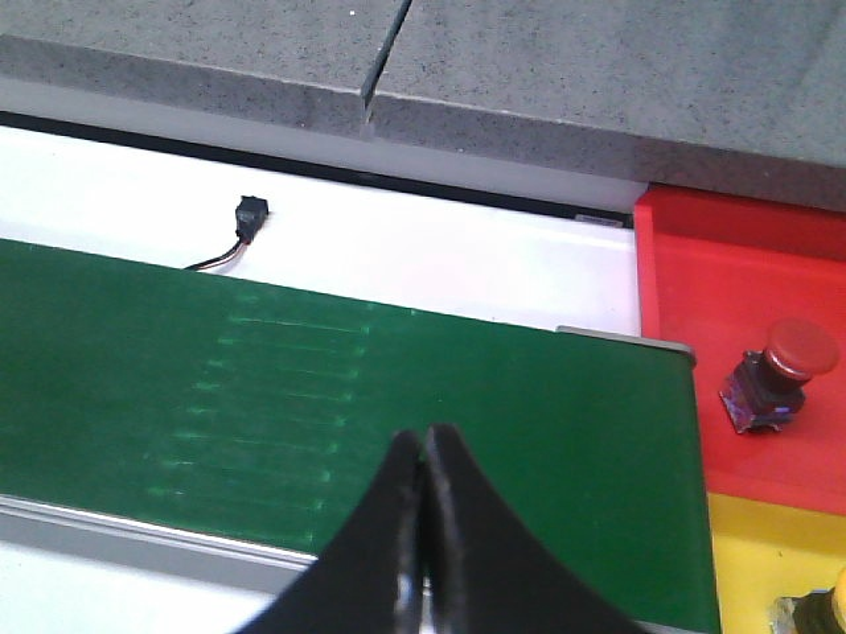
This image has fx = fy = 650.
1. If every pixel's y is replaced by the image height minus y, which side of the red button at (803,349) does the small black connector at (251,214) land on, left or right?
Left
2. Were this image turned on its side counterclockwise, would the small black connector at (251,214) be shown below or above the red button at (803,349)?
Below
